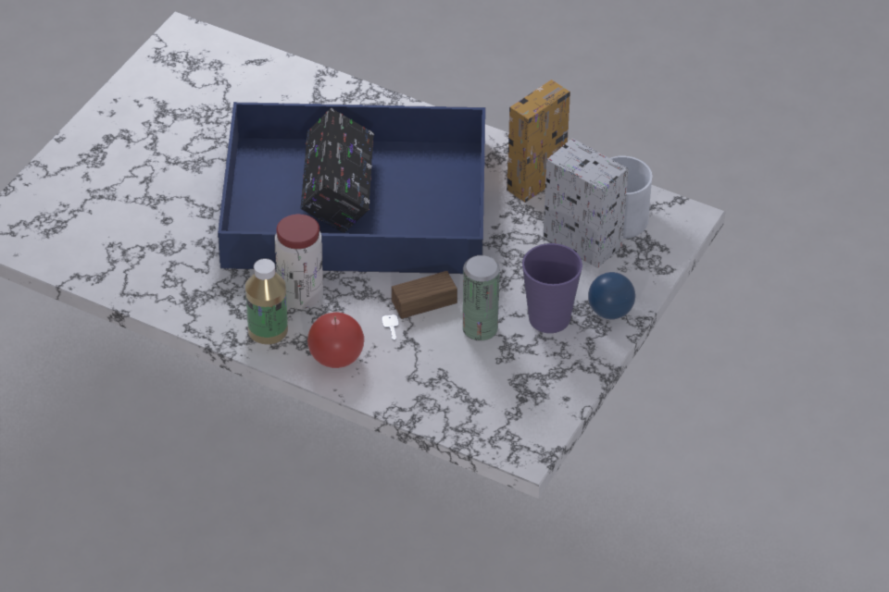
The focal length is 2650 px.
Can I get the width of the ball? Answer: approximately 0.07 metres
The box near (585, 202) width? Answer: approximately 0.12 metres
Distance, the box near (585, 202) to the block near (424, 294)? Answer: approximately 0.28 metres
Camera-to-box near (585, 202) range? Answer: approximately 3.98 metres
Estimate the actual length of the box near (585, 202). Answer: approximately 0.17 metres
